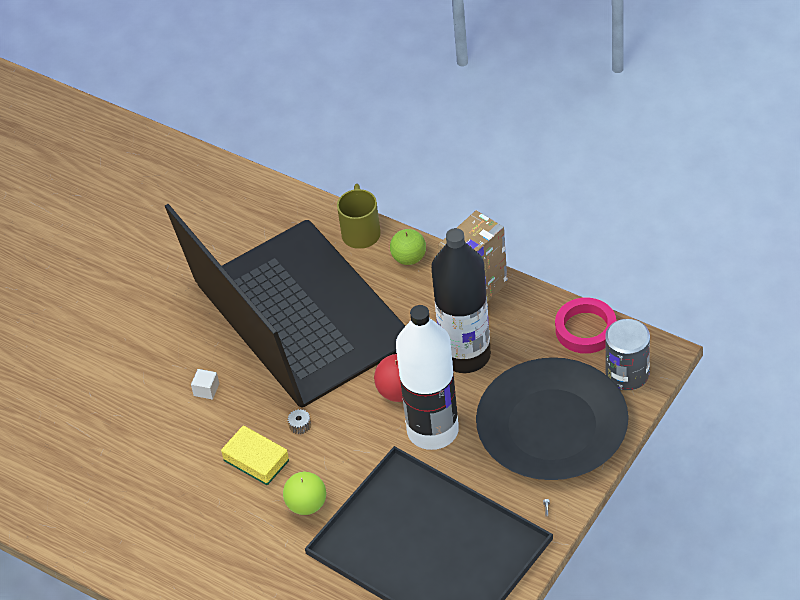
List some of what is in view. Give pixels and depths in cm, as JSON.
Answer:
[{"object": "block", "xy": [205, 384], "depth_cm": 370.8}, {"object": "plate", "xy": [552, 418], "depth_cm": 364.3}]

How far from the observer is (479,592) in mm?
3437

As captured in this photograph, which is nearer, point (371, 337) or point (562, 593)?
point (371, 337)

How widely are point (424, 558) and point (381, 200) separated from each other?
5.501 ft

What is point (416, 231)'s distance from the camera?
387.2 cm

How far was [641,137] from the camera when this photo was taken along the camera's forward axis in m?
5.093

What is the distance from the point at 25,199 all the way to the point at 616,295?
1.400m

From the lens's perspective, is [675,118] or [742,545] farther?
[675,118]

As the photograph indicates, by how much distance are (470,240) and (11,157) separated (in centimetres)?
98.1

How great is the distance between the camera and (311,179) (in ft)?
16.701

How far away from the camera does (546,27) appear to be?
535.7 cm

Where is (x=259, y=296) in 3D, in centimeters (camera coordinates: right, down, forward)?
(-25.0, -0.6, 385.4)

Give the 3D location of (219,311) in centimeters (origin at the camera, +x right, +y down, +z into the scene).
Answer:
(-32.2, 2.0, 385.3)

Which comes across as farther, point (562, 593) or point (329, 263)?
point (562, 593)

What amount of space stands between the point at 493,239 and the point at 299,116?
5.233ft

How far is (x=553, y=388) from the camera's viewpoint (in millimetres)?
3682

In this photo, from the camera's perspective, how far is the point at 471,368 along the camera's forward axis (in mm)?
3715

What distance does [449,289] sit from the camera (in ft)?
11.662
